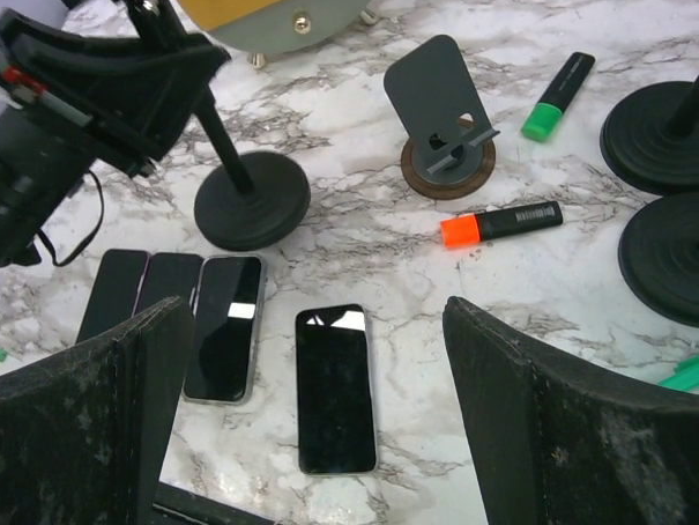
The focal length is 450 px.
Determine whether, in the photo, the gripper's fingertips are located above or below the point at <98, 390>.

above

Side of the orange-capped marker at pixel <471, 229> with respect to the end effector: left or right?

right

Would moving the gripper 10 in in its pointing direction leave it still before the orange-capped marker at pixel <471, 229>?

no

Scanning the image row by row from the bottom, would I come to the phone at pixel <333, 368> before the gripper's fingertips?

yes

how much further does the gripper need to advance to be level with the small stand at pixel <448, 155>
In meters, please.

0.242 m

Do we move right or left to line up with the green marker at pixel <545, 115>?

right

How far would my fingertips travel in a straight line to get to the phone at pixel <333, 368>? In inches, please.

10.9 in

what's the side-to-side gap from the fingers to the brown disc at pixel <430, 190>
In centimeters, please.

10.4 cm to the right

